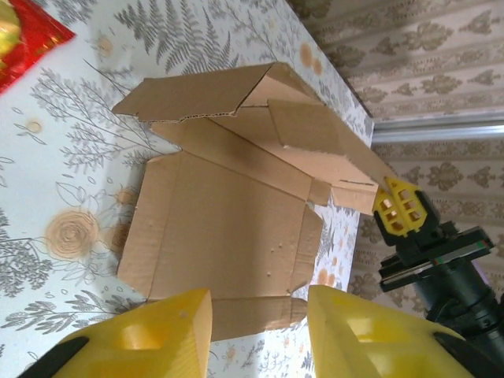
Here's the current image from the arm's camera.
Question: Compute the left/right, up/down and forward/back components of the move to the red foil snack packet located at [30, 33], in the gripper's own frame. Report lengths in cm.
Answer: Left: 15.8 cm, up: 7.7 cm, forward: 16.7 cm.

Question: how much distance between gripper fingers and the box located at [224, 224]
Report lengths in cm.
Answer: 28.8 cm.

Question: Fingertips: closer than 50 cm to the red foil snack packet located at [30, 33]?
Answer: Yes.

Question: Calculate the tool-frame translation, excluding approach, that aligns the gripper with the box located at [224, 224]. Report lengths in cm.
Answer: Left: 4.0 cm, down: 13.2 cm.

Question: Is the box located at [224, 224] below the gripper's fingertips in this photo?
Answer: No.

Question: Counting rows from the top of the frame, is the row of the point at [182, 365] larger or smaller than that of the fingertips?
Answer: Larger.

